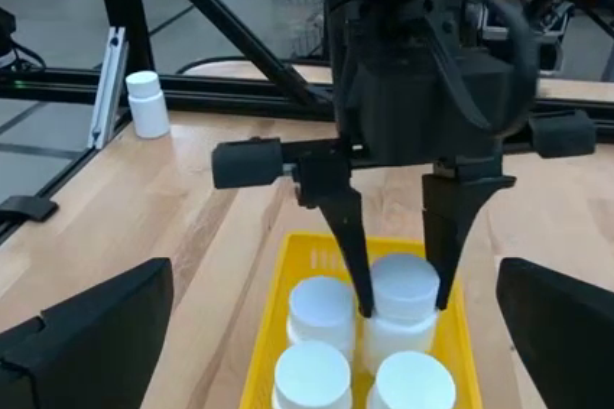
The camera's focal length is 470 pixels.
**Question:** What's the grasp width for the white cap located at (406, 279) in cm?
**Answer:** In reality, the white cap located at (406, 279) is 3.3cm wide.

**Question:** In terms of distance to the camera, which is greater: the bottle located at (312, 396) or the yellow basket?
**Answer:** Comparing the yellow basket and the bottle located at (312, 396), the more distant object is the yellow basket.

**Question:** Next, the distance between the bottle located at (312, 396) and the yellow basket located at (309, 253). Give it in cm.
**Answer:** The distance of the bottle located at (312, 396) from the yellow basket located at (309, 253) is about 12.1cm.

